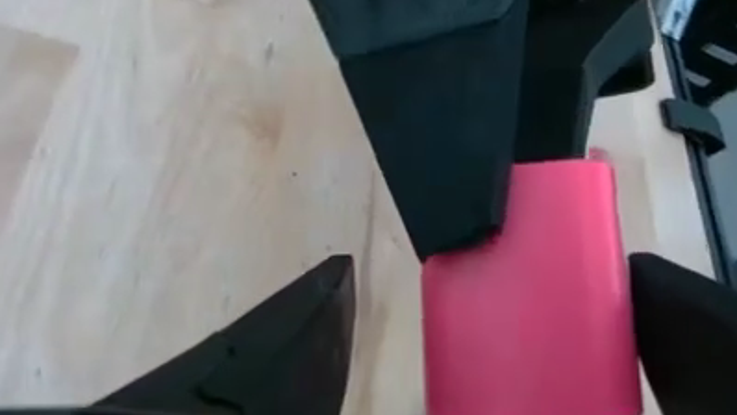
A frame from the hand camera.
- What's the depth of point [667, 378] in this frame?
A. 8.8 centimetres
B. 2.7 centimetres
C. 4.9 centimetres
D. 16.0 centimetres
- A. 8.8 centimetres
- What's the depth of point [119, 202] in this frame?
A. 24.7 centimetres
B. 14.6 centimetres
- A. 24.7 centimetres
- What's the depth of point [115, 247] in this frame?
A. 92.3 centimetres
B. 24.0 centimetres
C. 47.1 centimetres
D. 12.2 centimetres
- B. 24.0 centimetres
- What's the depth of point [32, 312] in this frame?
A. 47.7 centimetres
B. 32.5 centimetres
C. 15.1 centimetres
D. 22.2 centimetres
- D. 22.2 centimetres
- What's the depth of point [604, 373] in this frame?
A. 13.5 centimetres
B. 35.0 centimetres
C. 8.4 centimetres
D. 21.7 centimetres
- C. 8.4 centimetres
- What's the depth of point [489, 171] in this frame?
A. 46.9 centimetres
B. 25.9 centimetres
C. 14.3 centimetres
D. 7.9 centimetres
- D. 7.9 centimetres
